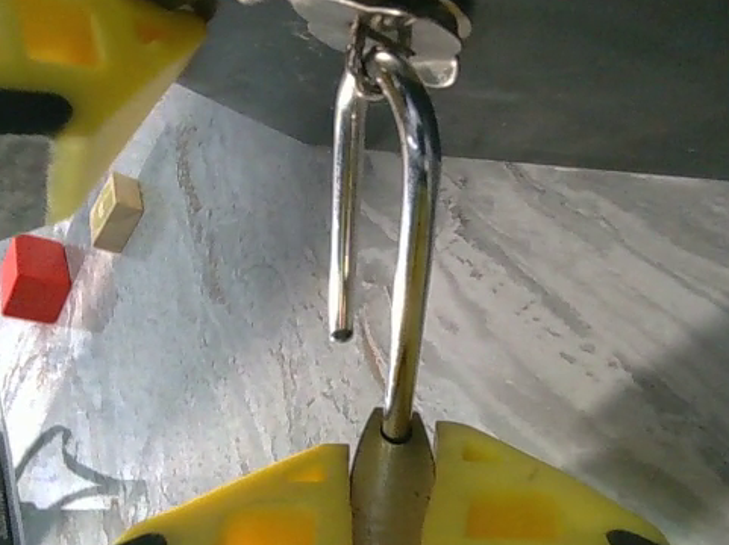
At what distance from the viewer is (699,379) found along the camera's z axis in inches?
3.41

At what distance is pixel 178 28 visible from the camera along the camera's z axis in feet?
0.306

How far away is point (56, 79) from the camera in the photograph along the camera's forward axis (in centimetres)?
7.3

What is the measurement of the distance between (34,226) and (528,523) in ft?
0.288

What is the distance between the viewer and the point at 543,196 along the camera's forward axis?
0.380 feet

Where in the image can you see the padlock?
[409,291]

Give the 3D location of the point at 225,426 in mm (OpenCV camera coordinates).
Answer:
(-43, 47, 186)

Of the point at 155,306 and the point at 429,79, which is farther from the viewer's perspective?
the point at 155,306

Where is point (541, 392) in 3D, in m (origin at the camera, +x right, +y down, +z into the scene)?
(0.032, 0.021, 0.106)

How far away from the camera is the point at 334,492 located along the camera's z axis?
7.4 cm

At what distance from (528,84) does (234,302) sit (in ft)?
0.463

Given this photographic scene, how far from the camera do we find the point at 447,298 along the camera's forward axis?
0.128m

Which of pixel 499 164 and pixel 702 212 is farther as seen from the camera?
pixel 499 164

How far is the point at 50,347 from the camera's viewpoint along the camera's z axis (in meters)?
0.361

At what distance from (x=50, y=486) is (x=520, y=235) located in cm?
28.0

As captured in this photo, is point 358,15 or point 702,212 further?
point 702,212

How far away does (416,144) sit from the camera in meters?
0.064

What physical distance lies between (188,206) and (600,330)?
0.641 ft

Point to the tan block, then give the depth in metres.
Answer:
(115, 212), 0.291 metres

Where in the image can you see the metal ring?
[399, 24]
